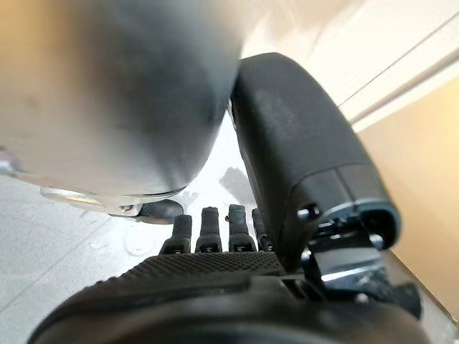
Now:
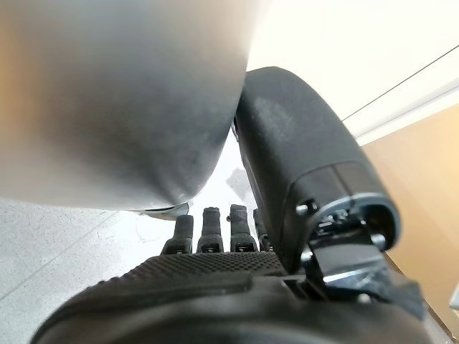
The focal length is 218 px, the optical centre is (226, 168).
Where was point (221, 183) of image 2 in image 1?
[215, 184]
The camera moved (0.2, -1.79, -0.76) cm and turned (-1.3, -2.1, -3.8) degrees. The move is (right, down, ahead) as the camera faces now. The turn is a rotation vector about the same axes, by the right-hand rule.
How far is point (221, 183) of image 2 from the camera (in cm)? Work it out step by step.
Same point in image 1: (215, 184)
Lens distortion: small
With the camera's turn undone = (215, 184) rotated by (1.3, 2.1, 3.8) degrees = (222, 179)
Shift in y = 179 - 183 = -4 px, too small to triangulate
Depth by eye: about 73.9 cm
